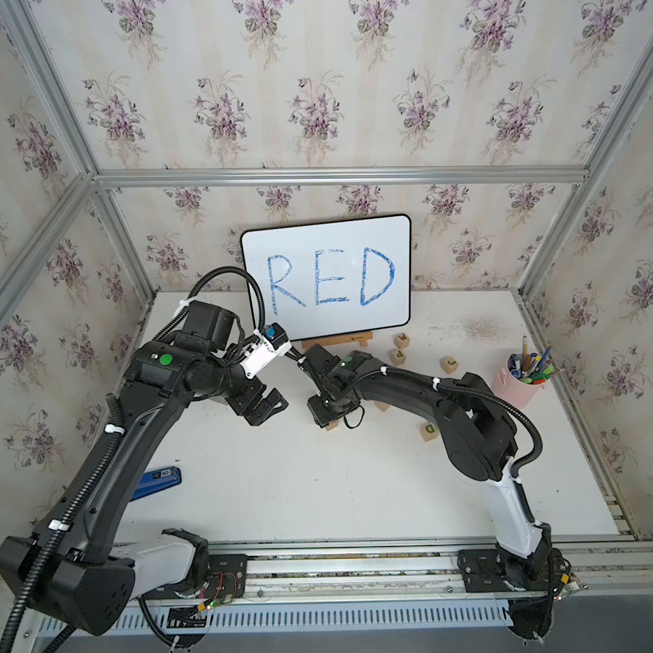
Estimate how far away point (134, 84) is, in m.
0.822
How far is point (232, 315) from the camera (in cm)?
58.1
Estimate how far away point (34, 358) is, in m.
0.792
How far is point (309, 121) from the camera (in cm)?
90.1
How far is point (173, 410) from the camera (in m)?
0.471
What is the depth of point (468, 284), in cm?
126.9
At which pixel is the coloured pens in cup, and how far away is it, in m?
(529, 368), 0.928 m
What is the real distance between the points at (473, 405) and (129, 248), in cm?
97.7
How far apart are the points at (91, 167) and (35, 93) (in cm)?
16.3
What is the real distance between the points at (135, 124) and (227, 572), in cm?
95.0
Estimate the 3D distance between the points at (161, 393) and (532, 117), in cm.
96.3
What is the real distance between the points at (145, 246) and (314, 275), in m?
0.517
